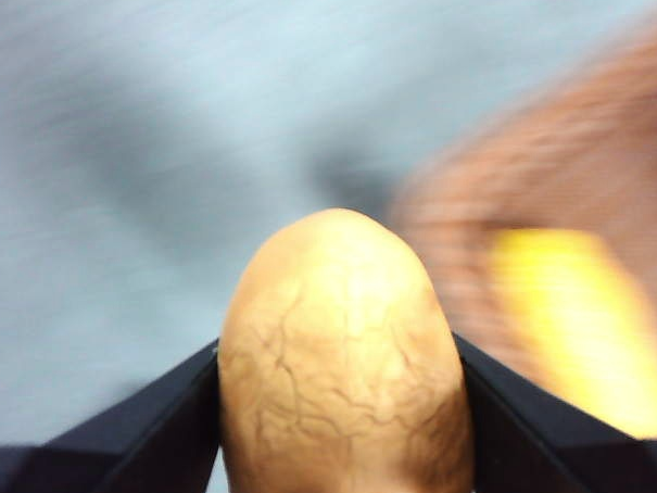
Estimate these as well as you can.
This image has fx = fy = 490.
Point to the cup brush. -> I don't see any cup brush in this image.
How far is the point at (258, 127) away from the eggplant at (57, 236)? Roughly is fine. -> I don't see an eggplant.
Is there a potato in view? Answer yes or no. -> Yes
